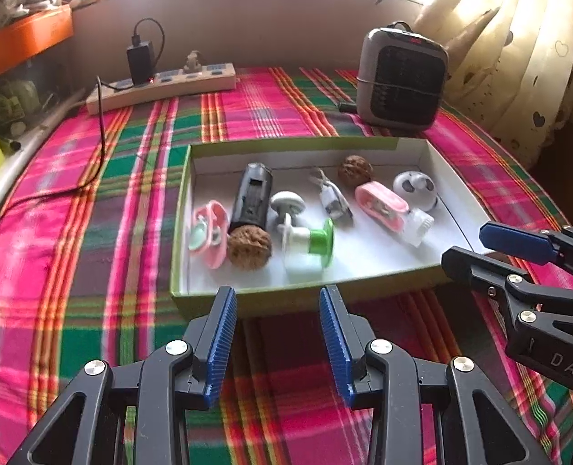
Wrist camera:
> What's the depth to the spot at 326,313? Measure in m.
0.105 metres
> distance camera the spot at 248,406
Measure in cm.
13.3 centimetres
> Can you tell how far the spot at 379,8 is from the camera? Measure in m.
0.446 metres
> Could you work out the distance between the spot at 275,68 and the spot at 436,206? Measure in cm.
42.0 centimetres
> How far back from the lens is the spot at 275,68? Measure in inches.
19.2 inches
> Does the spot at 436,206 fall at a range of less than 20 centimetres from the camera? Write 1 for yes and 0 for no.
0
